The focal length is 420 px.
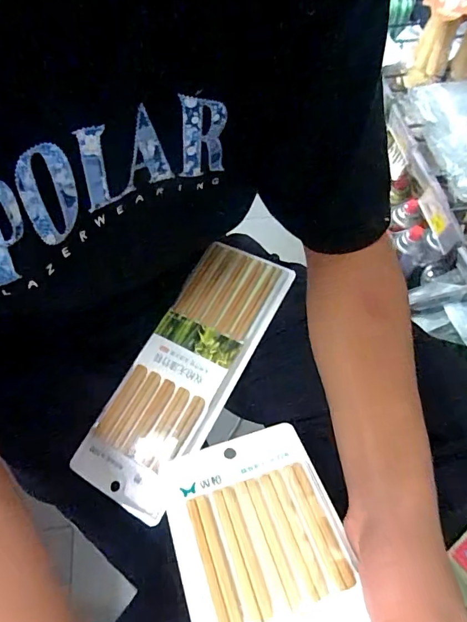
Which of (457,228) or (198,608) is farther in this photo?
(457,228)

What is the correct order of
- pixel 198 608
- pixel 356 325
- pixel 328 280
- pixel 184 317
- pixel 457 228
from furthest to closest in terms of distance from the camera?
pixel 457 228 → pixel 184 317 → pixel 328 280 → pixel 356 325 → pixel 198 608

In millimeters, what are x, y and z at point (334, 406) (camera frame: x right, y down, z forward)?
(80, 76, 337)

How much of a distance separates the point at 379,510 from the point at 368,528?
1.3cm

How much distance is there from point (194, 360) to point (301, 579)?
8.56 inches

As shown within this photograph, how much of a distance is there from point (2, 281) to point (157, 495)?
0.230 metres

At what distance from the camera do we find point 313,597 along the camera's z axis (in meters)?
0.250

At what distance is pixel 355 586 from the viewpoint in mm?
251

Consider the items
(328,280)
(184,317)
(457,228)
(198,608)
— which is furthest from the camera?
(457,228)

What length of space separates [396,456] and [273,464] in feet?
0.280

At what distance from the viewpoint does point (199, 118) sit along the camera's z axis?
0.286 m

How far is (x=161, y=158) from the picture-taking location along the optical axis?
30.7cm

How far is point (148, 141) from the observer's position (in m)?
0.290

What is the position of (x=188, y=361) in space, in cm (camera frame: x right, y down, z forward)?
(-4.5, 5.1, 42.4)

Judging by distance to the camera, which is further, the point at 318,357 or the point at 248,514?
the point at 318,357

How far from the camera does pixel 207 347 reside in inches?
16.86

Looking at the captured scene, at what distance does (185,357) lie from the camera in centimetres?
42.6

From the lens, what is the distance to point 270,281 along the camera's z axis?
0.457 metres

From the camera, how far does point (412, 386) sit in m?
0.315

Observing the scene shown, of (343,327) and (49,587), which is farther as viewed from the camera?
(343,327)

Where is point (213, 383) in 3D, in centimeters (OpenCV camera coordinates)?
(-2.0, 7.0, 41.2)

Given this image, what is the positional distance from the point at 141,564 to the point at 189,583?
15.7 centimetres

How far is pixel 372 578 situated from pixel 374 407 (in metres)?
0.106
